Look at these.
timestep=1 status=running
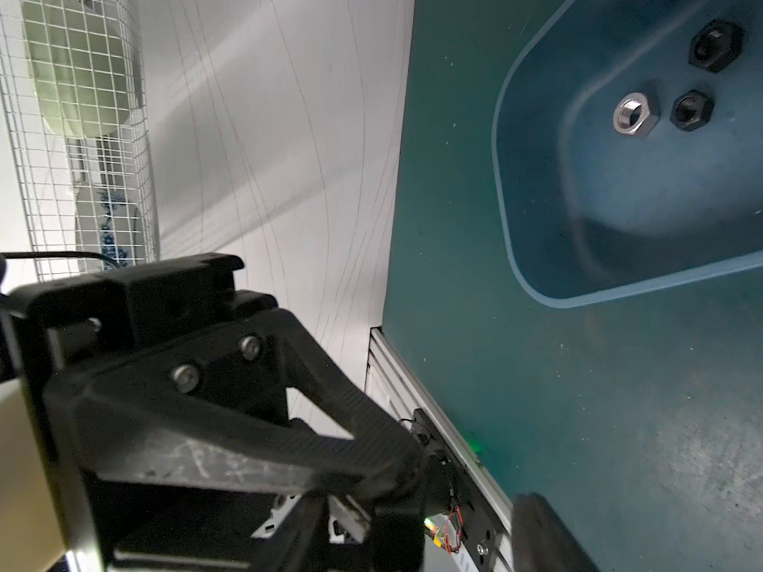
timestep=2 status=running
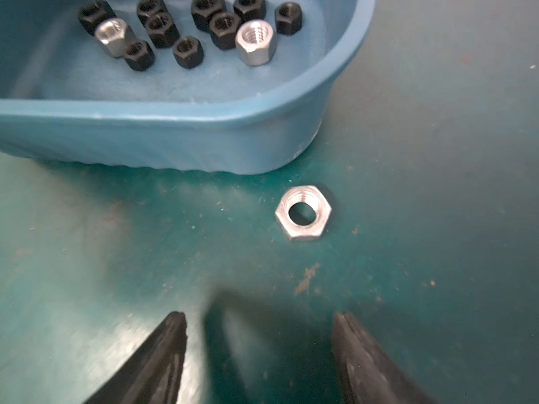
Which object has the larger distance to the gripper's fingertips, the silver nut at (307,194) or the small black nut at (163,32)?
small black nut
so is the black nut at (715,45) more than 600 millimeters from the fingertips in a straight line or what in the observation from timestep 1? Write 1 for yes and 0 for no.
0
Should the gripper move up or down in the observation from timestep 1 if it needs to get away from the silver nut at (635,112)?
down
